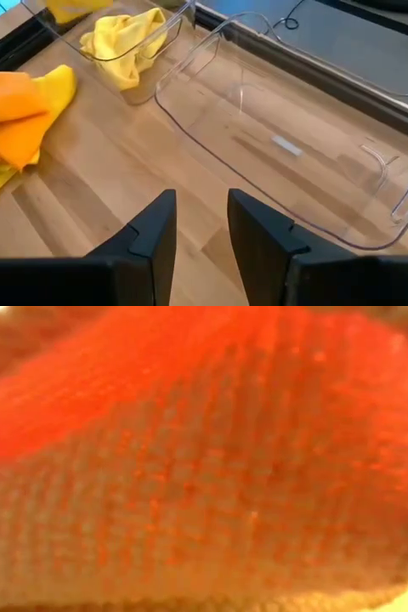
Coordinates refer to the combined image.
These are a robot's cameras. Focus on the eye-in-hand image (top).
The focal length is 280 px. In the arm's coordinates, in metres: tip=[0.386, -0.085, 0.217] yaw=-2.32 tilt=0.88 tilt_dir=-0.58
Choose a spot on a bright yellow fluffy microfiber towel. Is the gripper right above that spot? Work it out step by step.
Bright yellow fluffy microfiber towel: pixel (125, 44)
Spot straight below the gripper: (229, 269)
Gap right in the image ≈ -0.133 m
Gap up in the image ≈ 0.327 m
Image right, in the arm's axes = (cos(yaw), sin(yaw)) = (cos(-2.32), sin(-2.32)) = (-0.681, -0.732)
Image up, in the arm's axes = (-sin(yaw), cos(yaw)) = (0.732, -0.681)
Move = gap right × image right + gap up × image up = -0.133 × (-0.681, -0.732) + 0.327 × (0.732, -0.681) = (0.330, -0.125) m
Goal = tip + move = (0.386, -0.085) + (0.330, -0.125) = (0.716, -0.210) m
Length of the move = √(0.330² + (-0.125)²) = 0.353 m
Lined up (within 0.02 m)? 0.353 ≥ 0.02, so no
